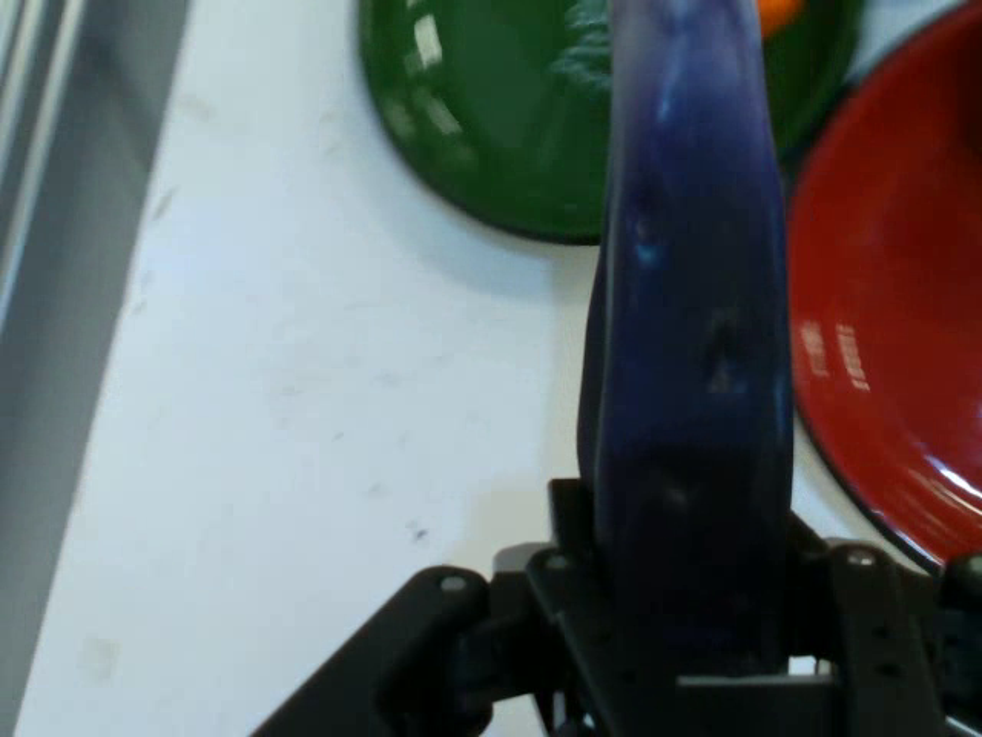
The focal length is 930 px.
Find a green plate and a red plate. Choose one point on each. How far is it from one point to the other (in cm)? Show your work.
Green plate: pixel (491, 125), depth ≈ 43.8 cm
Red plate: pixel (898, 340), depth ≈ 37.5 cm
Offset in the image plane ≈ 19.3 cm
Depth offset = 43.8 - 37.5 = 6.3 cm
Total distance = √(offset in the image plane² + depth offset²) = √(19.3² + 6.3²) = 20.3 cm
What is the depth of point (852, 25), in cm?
38.3
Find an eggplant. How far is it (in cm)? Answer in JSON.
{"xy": [698, 323], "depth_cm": 13.5}
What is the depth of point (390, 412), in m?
0.438
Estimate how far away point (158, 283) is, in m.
0.483
